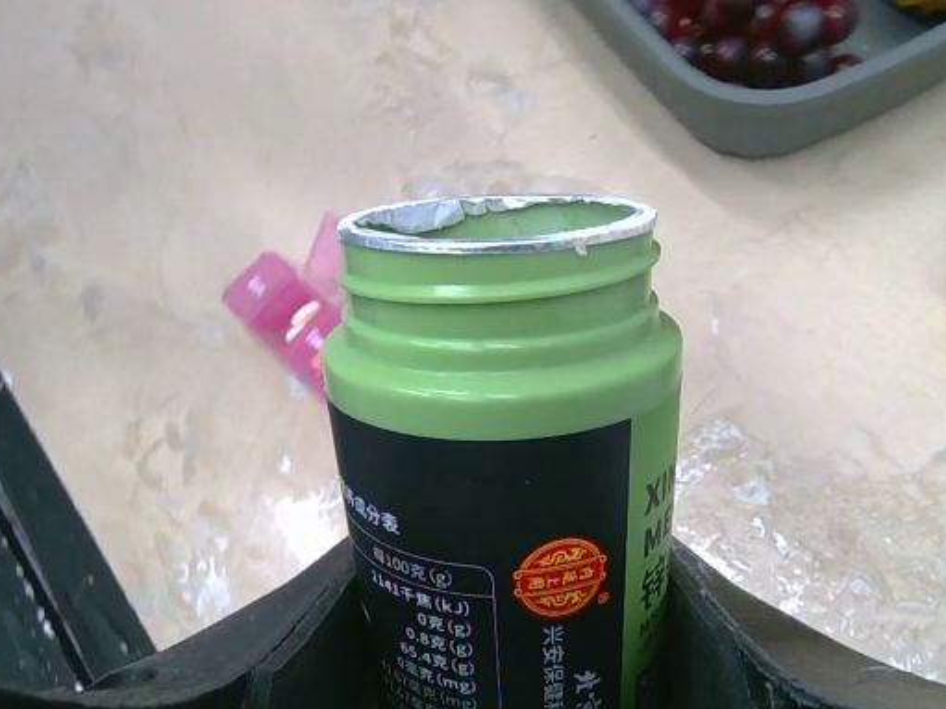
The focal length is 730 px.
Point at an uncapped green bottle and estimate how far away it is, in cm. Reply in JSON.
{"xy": [502, 463], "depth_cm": 8.4}
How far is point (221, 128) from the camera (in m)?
0.475
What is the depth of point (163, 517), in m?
0.392
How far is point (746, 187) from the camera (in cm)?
39.0
